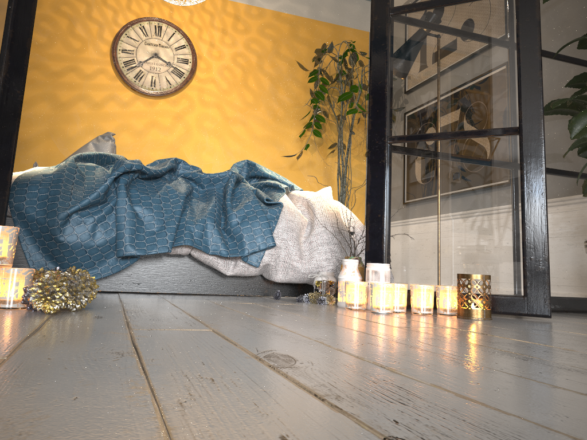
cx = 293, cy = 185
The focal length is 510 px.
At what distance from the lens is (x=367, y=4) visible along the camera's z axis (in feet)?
17.5

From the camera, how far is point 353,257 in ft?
7.02

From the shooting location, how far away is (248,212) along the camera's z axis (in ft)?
7.32

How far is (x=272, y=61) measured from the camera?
16.0 ft

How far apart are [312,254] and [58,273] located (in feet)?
4.07

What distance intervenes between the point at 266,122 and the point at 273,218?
2620 millimetres

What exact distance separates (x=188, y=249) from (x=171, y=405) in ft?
5.58

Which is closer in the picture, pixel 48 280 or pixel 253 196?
pixel 48 280

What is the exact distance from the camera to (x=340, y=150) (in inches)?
176

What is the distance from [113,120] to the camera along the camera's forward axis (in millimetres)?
4290

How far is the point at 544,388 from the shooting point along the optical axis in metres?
0.60

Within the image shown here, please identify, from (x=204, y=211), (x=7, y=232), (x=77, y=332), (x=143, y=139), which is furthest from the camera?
(x=143, y=139)

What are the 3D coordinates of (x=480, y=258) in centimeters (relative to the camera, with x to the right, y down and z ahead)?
(66, 26, 181)

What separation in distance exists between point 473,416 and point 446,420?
0.12 ft

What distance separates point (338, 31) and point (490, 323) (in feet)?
13.7

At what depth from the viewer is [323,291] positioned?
207 centimetres

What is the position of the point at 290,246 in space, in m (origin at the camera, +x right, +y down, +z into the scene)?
(-0.01, 0.27, 2.22)

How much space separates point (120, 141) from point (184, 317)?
11.0ft

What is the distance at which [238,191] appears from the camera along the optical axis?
2.37 meters

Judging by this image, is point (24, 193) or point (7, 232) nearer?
point (7, 232)

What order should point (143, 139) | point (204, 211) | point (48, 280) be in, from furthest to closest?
point (143, 139) > point (204, 211) > point (48, 280)

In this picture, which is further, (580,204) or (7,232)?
(580,204)

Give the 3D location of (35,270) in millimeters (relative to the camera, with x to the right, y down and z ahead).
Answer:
(-673, 223, 1324)
